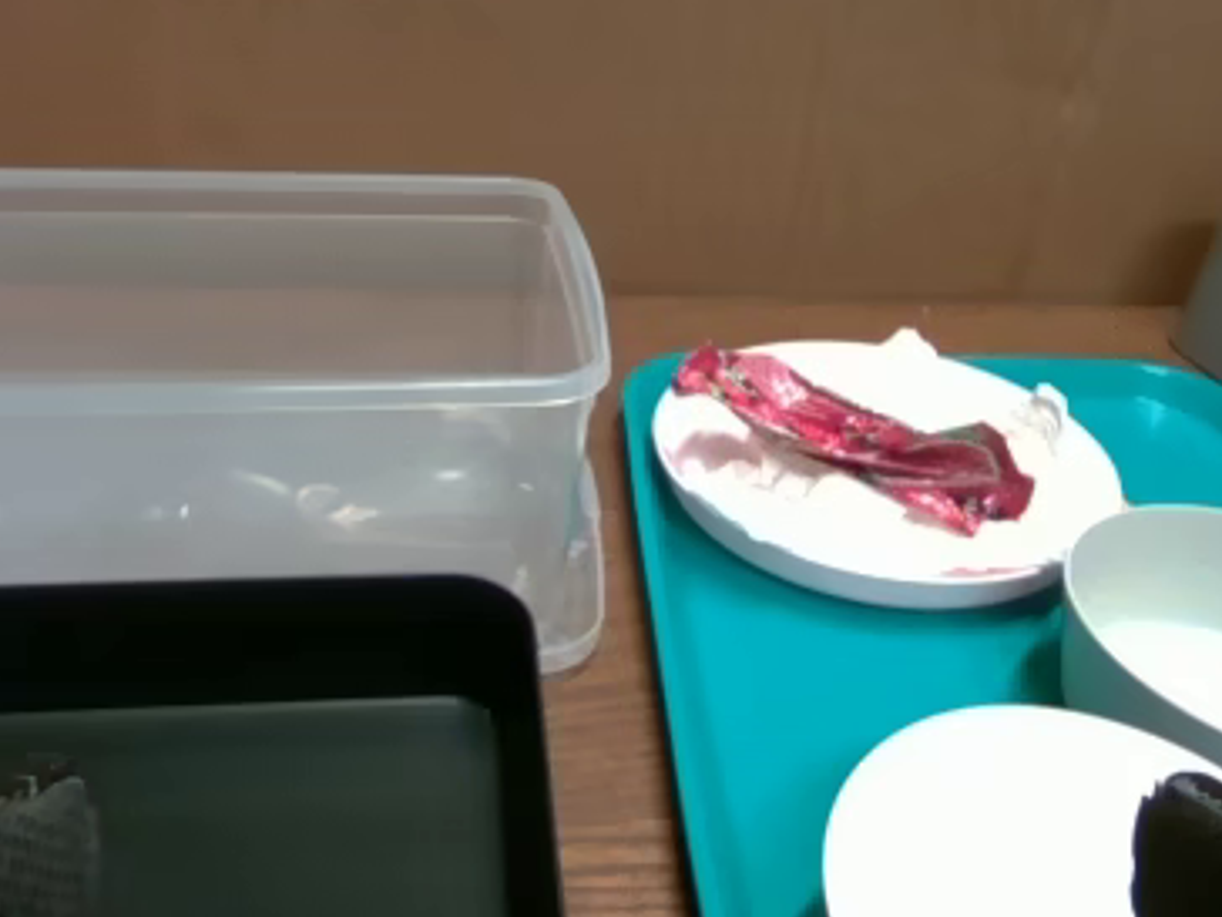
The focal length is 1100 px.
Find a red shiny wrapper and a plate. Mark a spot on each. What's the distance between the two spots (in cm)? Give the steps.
Red shiny wrapper: pixel (948, 475), depth ≈ 40.7 cm
Plate: pixel (837, 542), depth ≈ 40.2 cm
Difference across the image ≈ 4.9 cm
Depth difference = 40.7 − 40.2 = 0.5 cm
Distance = √(difference across the image² + depth difference²) = √(4.9² + 0.5²) = 4.9 cm
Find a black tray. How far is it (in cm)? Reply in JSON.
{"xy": [293, 723], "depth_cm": 32.2}
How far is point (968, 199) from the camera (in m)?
0.621
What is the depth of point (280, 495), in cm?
30.3
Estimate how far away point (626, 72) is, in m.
0.568
